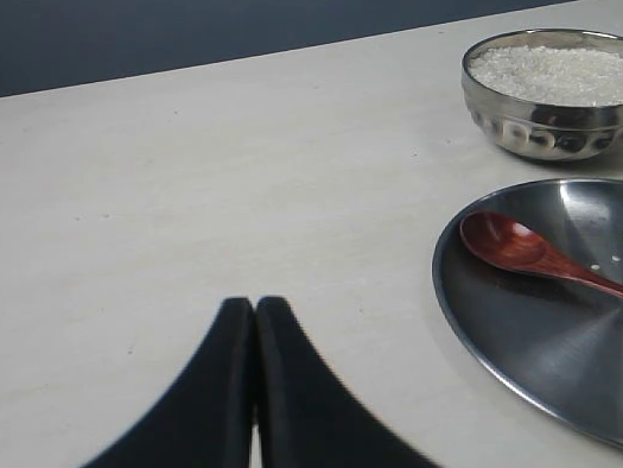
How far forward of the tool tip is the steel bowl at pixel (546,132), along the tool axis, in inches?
11.4 in.
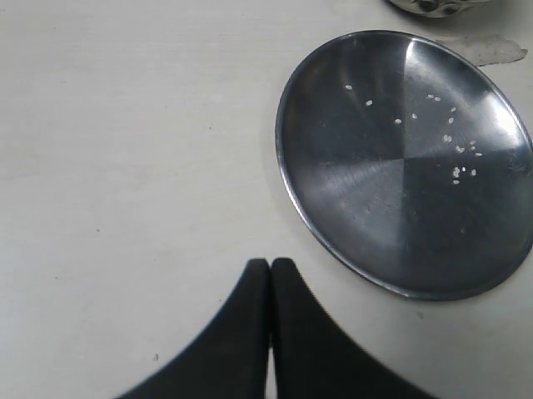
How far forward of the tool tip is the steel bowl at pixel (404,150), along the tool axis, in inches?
7.7 in.
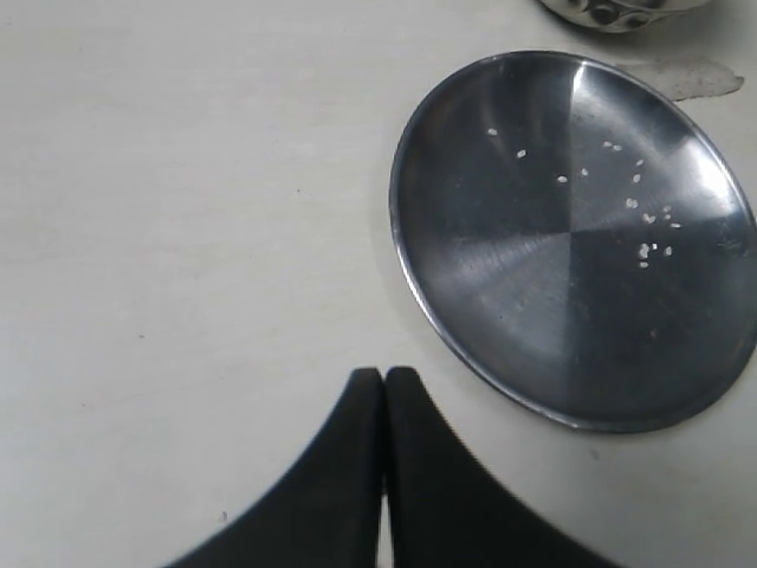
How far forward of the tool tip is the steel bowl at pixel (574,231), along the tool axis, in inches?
7.5 in.
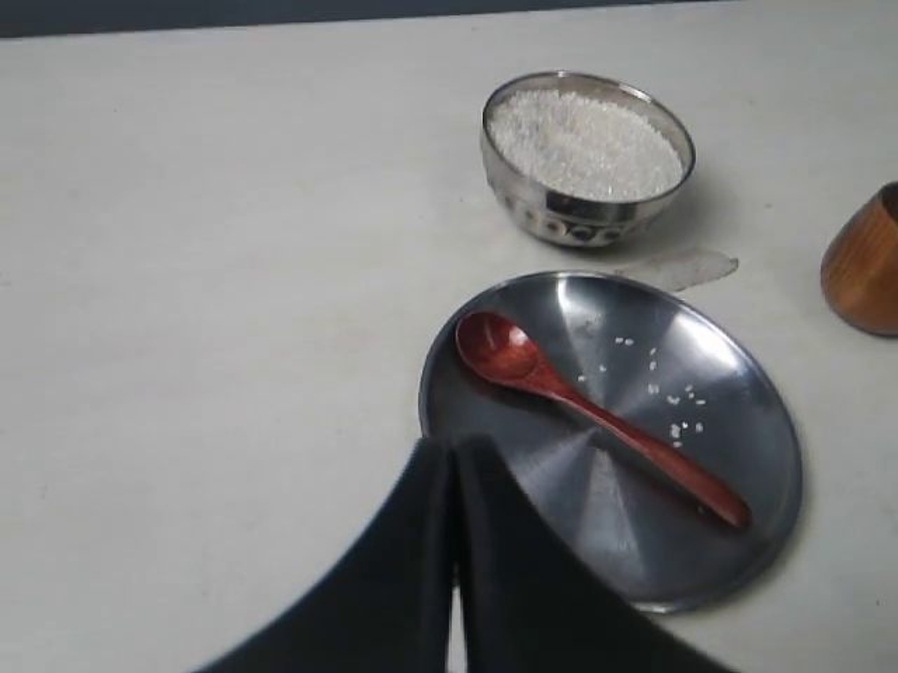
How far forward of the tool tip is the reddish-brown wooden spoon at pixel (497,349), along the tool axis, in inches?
10.3 in.
